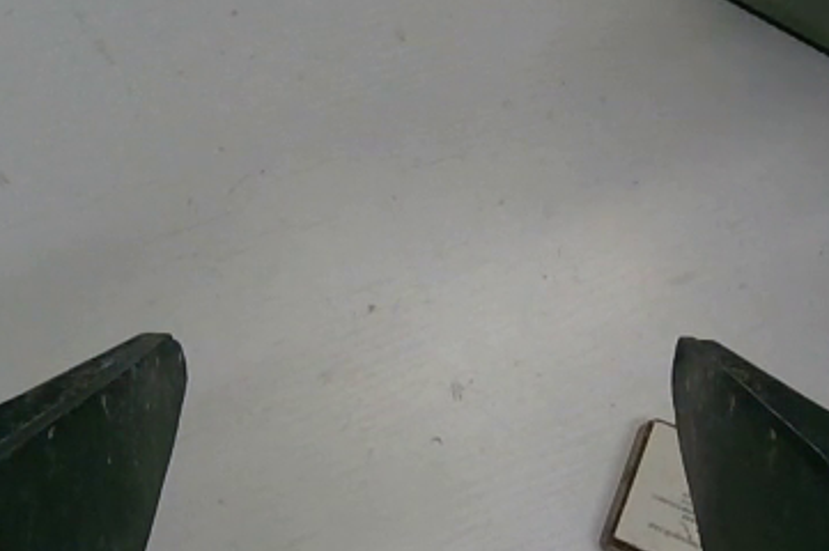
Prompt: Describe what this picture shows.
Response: Two dark, scuffed gripper fingers reach in over a pale, speckled surface, with a small flat item with a light printed face and brown edge partly hidden at the lower right and a dark green edge in the top right corner.

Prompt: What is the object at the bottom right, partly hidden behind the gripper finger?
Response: A flat item with a light, printed face and a brown edge

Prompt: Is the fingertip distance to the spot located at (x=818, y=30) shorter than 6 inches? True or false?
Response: false

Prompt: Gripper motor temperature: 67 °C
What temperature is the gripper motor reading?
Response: 67 °C

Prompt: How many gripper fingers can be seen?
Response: Two

